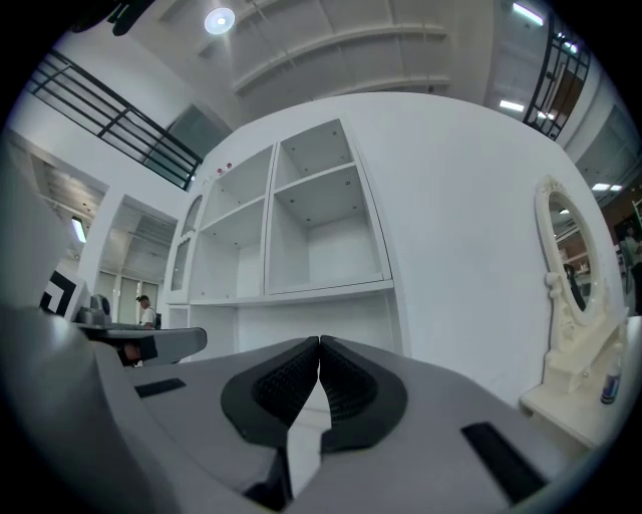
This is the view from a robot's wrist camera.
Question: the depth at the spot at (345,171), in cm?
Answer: 37.4

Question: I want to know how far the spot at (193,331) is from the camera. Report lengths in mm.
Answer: 115

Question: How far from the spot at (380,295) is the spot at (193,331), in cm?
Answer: 48.8

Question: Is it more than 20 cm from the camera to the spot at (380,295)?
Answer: yes

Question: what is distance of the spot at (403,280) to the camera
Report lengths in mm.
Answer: 444

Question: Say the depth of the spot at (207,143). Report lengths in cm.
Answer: 229.1

